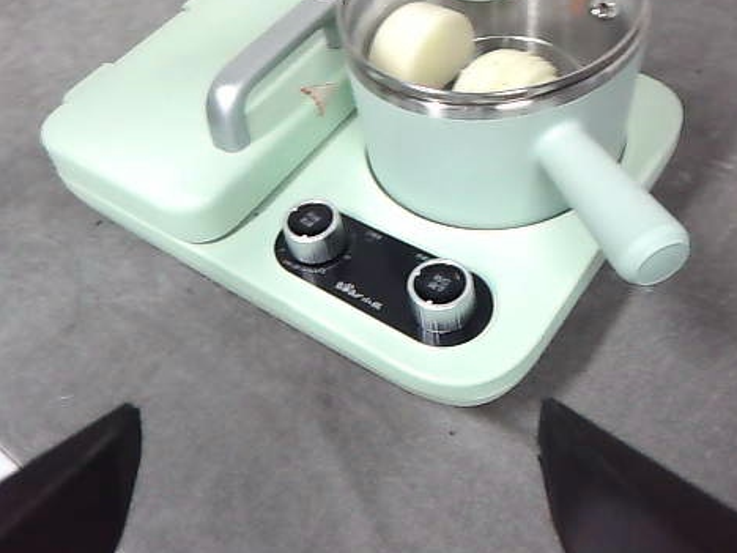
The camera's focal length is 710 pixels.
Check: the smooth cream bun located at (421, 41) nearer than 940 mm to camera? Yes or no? Yes
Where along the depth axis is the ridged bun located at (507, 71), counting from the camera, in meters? Around 0.37 m.
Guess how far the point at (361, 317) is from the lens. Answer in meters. I'd estimate 0.37 m.
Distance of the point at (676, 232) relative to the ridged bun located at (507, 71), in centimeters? Estimated: 13 cm.
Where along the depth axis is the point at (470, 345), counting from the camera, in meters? It's 0.35 m away.
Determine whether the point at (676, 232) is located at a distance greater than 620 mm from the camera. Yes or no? No
